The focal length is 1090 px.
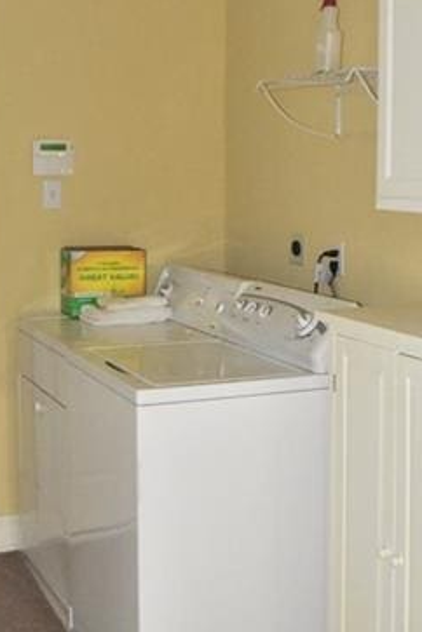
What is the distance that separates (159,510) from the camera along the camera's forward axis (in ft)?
8.98

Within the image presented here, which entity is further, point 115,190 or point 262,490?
point 115,190

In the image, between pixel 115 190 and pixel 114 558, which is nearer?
pixel 114 558

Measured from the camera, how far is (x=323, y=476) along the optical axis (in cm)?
292

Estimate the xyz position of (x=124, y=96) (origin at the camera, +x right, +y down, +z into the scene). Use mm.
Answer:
(-333, -846, 4156)

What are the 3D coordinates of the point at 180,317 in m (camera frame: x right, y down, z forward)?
(-0.10, 0.00, 3.80)

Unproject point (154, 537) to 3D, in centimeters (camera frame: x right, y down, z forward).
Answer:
(-14, 54, 275)

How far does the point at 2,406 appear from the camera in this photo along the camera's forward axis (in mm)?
4115

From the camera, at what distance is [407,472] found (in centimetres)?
240

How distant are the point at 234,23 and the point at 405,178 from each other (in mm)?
1865

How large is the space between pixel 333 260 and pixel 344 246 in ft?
0.20

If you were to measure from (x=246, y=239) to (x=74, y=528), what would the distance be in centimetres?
136

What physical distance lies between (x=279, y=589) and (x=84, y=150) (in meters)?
1.93

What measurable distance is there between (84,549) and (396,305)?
3.71ft

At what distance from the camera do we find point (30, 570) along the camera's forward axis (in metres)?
3.95

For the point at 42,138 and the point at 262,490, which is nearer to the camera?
the point at 262,490

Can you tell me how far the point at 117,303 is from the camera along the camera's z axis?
379 centimetres

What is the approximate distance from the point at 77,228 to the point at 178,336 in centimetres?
83

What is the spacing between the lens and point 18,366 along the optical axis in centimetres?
403

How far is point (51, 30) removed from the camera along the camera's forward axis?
158 inches

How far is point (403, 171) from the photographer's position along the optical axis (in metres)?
2.55
